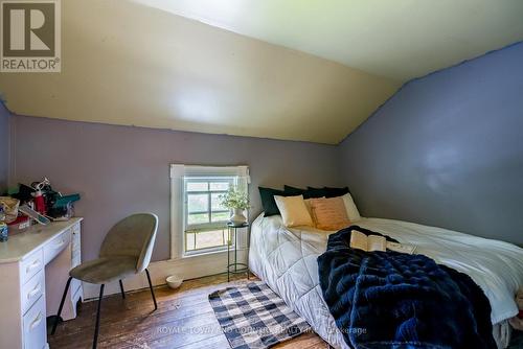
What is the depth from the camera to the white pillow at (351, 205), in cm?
288.7
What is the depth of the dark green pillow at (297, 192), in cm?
289.5
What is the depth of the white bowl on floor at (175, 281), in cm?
227.1
